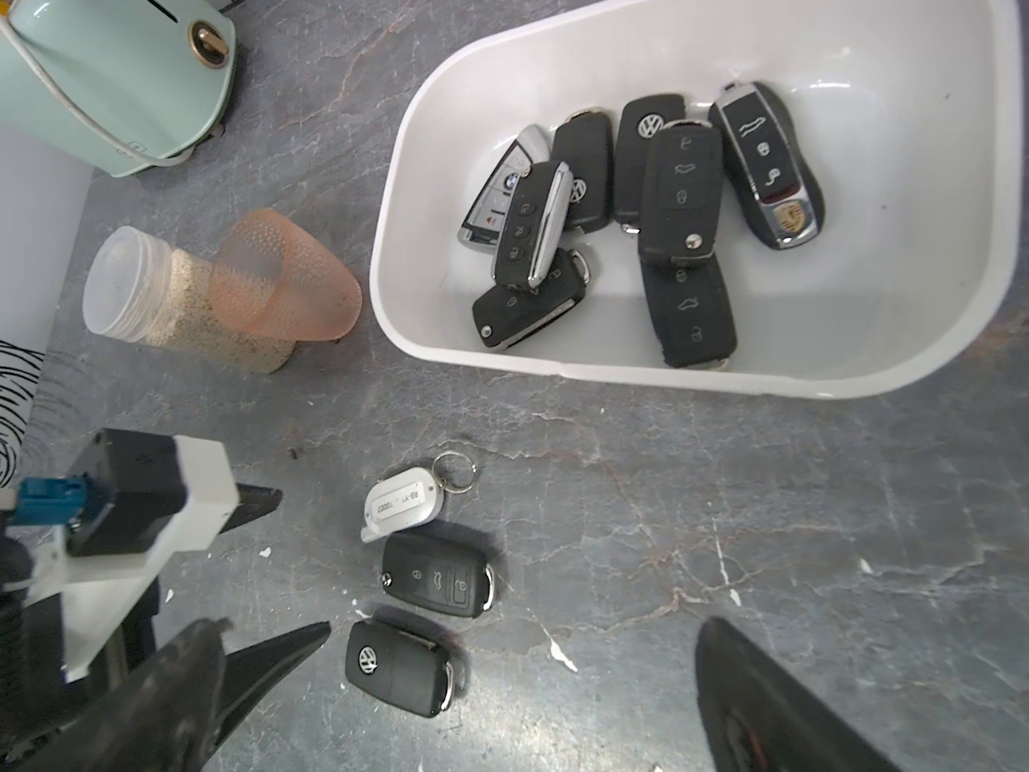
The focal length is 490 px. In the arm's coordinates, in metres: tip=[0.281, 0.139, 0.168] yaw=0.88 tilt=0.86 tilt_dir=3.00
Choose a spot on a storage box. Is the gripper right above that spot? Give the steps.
Storage box: pixel (906, 170)
Spot straight below the gripper: (641, 546)
Error right in the picture ≈ 0.119 m
Error up in the picture ≈ 0.148 m
Picture right, in the arm's axes = (cos(yaw), sin(yaw)) = (cos(0.88), sin(0.88)) = (0.637, 0.771)
Picture up, in the arm's axes = (-sin(yaw), cos(yaw)) = (-0.771, 0.637)
Move = error right × picture right + error up × picture up = 0.119 × (0.637, 0.771) + 0.148 × (-0.771, 0.637) = (-0.038, 0.186) m
Goal = tip + move = (0.281, 0.139) + (-0.038, 0.186) = (0.243, 0.325) m
Distance to move = √((-0.038)² + 0.186²) = 0.190 m
Lined up (within 0.02 m)? 0.190 ≥ 0.02, so no
